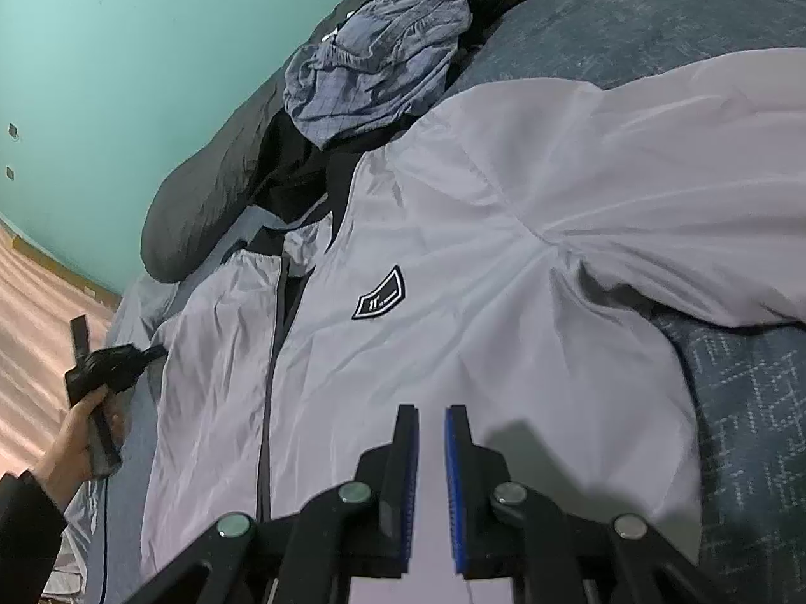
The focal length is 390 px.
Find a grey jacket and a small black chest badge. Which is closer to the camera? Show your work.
Grey jacket: at (503, 252), depth ≈ 18.9 cm
Small black chest badge: at (380, 301), depth ≈ 25.8 cm
Depths: 18.9 < 25.8
Closer: grey jacket
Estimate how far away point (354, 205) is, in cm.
35.4
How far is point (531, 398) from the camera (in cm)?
13.5
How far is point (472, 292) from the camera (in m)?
0.19
